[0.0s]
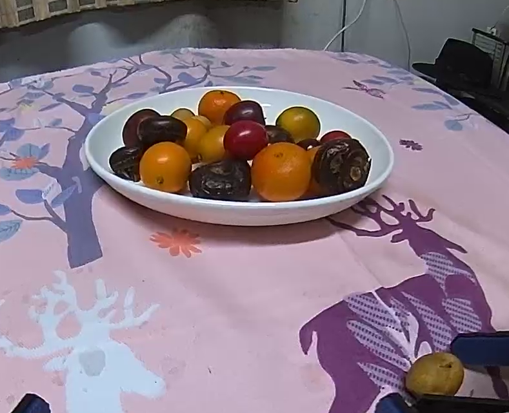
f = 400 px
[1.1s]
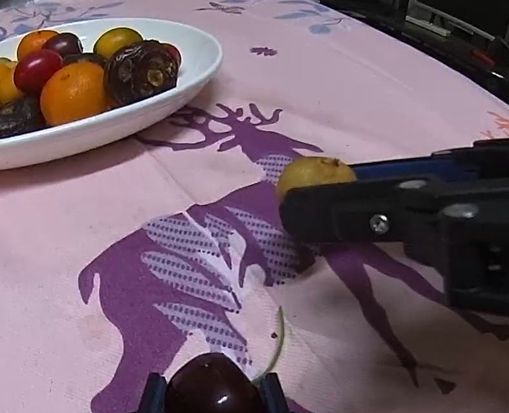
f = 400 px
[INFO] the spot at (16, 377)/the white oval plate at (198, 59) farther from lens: The white oval plate at (198, 59)
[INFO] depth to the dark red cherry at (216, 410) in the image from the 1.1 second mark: 94 mm
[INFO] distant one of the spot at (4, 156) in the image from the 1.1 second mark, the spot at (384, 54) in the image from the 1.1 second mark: The spot at (384, 54) in the image from the 1.1 second mark
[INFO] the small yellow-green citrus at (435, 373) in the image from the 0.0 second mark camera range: 155 mm
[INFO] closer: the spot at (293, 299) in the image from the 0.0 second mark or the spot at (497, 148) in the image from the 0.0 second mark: The spot at (293, 299) in the image from the 0.0 second mark
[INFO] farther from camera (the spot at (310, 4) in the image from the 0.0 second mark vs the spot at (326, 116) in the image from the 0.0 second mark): The spot at (310, 4) in the image from the 0.0 second mark
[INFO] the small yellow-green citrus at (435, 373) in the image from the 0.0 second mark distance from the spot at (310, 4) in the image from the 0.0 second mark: 1190 mm
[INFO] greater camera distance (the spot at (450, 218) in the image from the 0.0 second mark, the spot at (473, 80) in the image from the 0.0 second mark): The spot at (473, 80) in the image from the 0.0 second mark
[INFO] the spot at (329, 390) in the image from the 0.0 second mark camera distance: 169 mm
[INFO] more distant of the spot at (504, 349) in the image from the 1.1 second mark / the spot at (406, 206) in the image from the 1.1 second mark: The spot at (504, 349) in the image from the 1.1 second mark
